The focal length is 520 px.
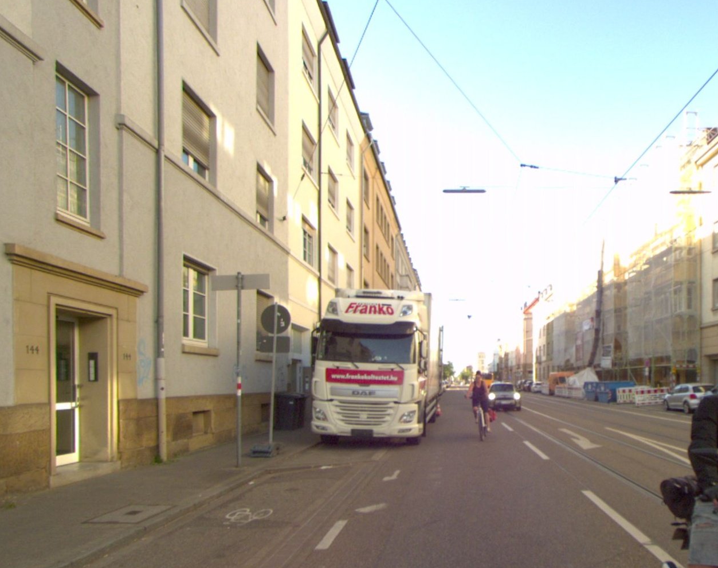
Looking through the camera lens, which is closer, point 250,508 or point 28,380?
point 250,508

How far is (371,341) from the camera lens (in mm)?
11918

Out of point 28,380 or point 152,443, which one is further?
point 152,443

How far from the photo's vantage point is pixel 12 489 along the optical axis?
22.7 feet

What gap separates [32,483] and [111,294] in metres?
2.93

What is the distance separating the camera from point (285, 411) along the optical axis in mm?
15262

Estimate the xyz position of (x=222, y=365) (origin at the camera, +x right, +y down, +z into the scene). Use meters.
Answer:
(-2.91, 1.91, 12.60)

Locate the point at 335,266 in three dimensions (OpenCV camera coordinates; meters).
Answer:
(-0.78, -0.67, 24.85)

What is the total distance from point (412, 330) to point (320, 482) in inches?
174

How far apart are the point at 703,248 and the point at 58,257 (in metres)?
31.3

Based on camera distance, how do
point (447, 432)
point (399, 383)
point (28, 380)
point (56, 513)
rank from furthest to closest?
point (447, 432)
point (399, 383)
point (28, 380)
point (56, 513)

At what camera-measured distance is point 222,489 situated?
7905 mm

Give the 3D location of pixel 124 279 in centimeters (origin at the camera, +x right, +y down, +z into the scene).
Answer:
(-354, 4, 952)

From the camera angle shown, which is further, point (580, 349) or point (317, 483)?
point (580, 349)

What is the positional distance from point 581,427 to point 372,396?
28.3 feet

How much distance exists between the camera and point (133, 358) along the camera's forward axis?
9.51 metres

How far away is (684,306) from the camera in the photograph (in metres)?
28.4

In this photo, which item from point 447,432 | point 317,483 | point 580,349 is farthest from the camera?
point 580,349

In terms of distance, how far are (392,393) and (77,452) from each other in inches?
220

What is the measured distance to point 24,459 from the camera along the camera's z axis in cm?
714

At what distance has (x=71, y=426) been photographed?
869 centimetres

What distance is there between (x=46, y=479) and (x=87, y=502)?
61 centimetres

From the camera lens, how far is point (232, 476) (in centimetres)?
868
